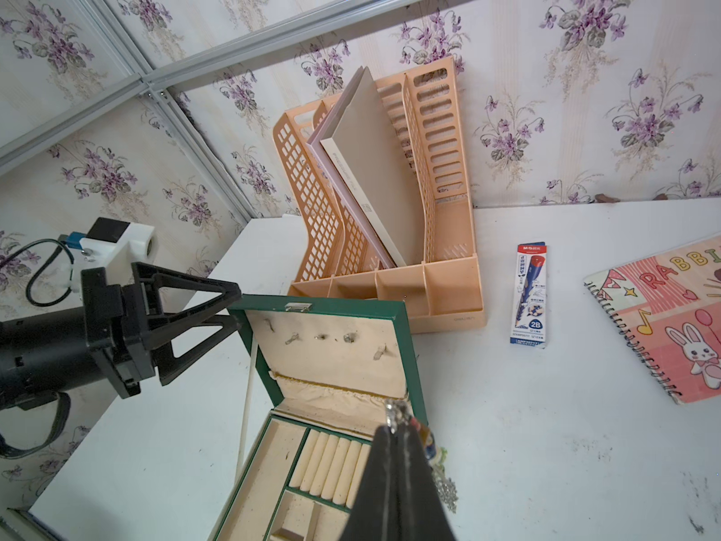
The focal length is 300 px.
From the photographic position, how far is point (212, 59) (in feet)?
2.082

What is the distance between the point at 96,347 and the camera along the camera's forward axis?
0.741ft

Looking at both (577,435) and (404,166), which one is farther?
(404,166)

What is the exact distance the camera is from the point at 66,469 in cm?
60.5

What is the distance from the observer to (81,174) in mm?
669

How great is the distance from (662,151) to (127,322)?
76.5cm

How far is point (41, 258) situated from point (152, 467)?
41.7cm

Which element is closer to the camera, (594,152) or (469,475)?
(469,475)

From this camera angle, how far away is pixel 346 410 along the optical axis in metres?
0.399

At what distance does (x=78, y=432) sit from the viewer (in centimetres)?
67.5

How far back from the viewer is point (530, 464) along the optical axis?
340 millimetres

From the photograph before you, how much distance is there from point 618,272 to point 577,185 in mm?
211

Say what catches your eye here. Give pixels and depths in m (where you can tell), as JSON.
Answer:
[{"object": "pink spiral notebook", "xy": [713, 314], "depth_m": 0.355}, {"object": "chain", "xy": [444, 487]}]

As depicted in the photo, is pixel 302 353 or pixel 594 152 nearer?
pixel 302 353

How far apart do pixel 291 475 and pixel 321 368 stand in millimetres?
124

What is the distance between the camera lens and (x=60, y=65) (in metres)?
0.630

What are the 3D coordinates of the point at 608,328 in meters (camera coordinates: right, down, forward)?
(0.352, 0.077, 0.397)

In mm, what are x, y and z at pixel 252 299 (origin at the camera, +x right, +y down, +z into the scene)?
(-130, 33, 389)
